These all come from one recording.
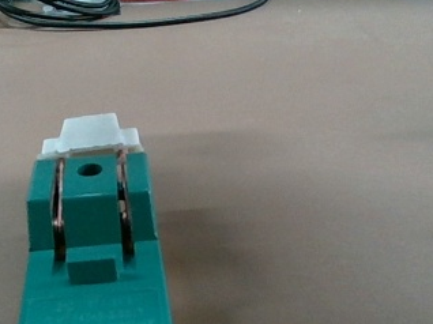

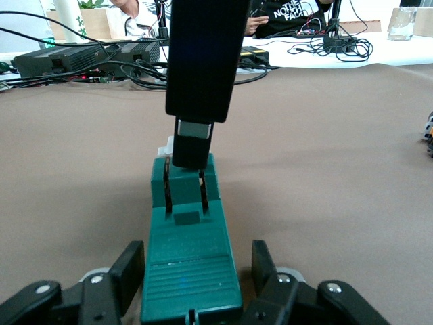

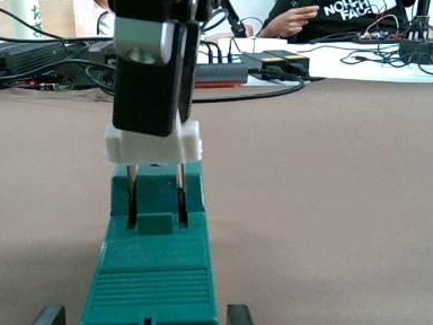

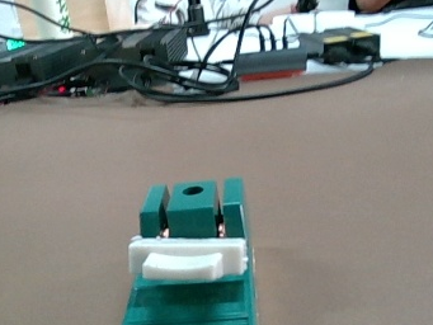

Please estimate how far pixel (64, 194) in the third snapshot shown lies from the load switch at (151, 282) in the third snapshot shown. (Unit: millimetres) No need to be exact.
around 162 mm

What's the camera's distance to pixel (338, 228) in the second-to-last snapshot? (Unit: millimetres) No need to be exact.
around 244 mm

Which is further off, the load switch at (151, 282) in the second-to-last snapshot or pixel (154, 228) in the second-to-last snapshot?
pixel (154, 228) in the second-to-last snapshot

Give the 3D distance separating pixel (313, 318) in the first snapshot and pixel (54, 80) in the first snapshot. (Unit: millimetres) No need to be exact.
around 274 mm

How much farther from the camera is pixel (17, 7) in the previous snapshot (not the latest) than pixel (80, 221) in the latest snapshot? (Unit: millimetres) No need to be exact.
648 mm

